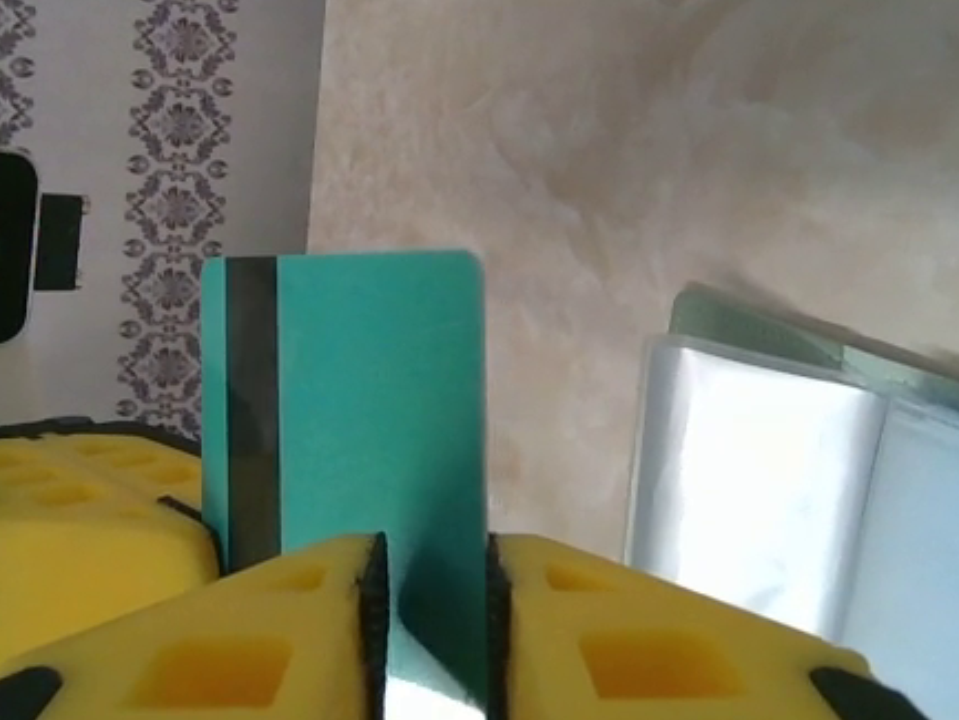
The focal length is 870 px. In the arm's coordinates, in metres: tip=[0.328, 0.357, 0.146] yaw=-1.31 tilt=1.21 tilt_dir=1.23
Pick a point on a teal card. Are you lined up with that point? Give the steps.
Teal card: pixel (366, 393)
Where the gripper would land, going straight down: (438, 575)
Gap right in the picture ≈ -0.008 m
Gap up in the picture ≈ 0.019 m
Picture right, in the arm's axes = (cos(yaw), sin(yaw)) = (cos(-1.31), sin(-1.31)) = (0.258, -0.966)
Picture up, in the arm's axes = (-sin(yaw), cos(yaw)) = (0.966, 0.258)
Move = gap right * picture right + gap up * picture up = -0.008 * (0.258, -0.966) + 0.019 * (0.966, 0.258) = (0.016, 0.013) m
Goal = tip + move = (0.328, 0.357) + (0.016, 0.013) = (0.344, 0.370) m
Length of the move = sqrt(0.016^2 + 0.013^2) = 0.021 m
Lined up (within 0.02 m)? 0.021 >= 0.02, so no
